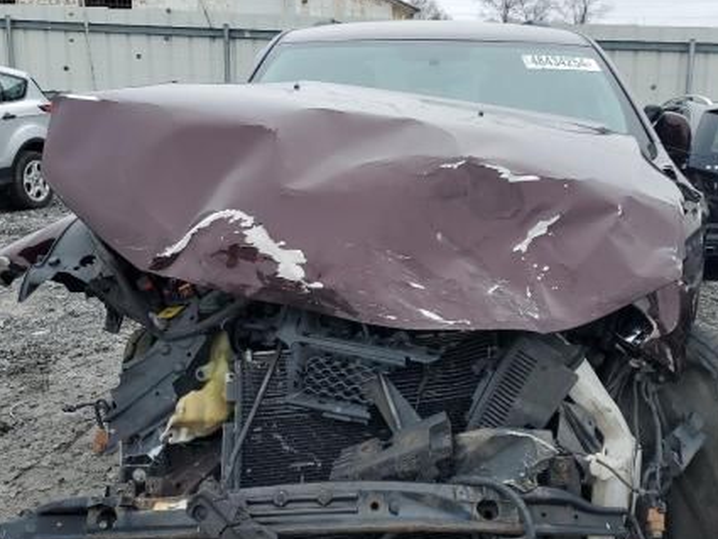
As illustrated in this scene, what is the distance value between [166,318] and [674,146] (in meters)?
2.57

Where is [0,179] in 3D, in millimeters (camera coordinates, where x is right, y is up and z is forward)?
(-4019, 997, 10740)

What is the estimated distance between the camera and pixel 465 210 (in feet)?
7.78

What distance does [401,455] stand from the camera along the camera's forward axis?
2.26 m

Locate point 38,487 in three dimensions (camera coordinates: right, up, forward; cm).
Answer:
(-129, -88, 376)

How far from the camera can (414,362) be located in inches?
95.9

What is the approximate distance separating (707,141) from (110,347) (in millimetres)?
4910

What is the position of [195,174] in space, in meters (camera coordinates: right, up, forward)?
(-0.44, 0.25, 2.53)

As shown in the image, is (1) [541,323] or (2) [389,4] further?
(2) [389,4]

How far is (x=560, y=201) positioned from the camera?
238 centimetres

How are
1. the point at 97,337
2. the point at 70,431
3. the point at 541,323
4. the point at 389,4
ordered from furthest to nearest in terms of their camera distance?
the point at 389,4, the point at 97,337, the point at 70,431, the point at 541,323

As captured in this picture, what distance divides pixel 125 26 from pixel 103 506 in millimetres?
16670

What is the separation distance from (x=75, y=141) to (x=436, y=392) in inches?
50.5

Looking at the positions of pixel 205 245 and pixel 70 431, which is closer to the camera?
pixel 205 245

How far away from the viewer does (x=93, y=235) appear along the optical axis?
8.92ft

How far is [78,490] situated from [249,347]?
1520mm

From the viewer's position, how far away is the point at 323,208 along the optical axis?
238 centimetres

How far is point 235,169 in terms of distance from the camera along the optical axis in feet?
8.24

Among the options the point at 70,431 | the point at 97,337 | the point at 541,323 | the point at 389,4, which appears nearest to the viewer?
the point at 541,323

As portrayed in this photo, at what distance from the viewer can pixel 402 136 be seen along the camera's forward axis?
258cm

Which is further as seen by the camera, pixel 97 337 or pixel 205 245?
pixel 97 337

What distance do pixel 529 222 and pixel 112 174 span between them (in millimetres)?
1159

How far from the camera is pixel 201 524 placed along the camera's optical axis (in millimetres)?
2188
